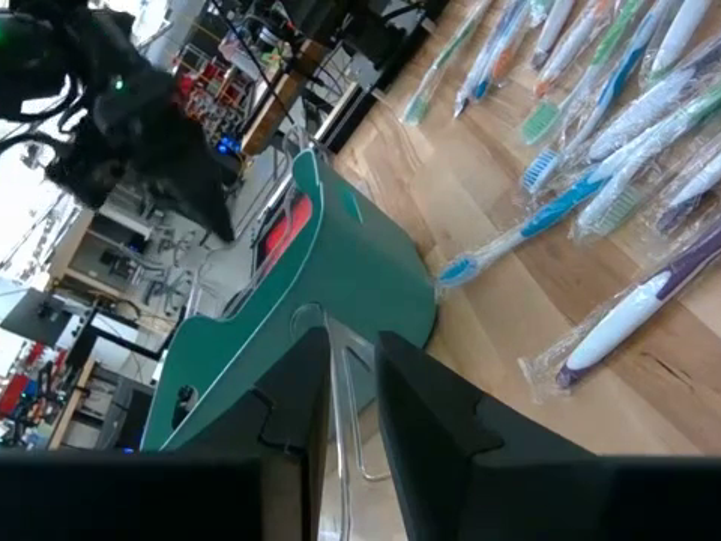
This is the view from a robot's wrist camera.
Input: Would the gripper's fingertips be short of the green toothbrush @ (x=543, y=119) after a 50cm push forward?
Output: no
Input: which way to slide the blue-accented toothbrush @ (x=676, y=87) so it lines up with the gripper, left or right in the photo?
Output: left
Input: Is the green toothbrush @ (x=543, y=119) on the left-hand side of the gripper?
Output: no
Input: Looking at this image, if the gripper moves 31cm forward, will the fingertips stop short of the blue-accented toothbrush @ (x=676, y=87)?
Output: no
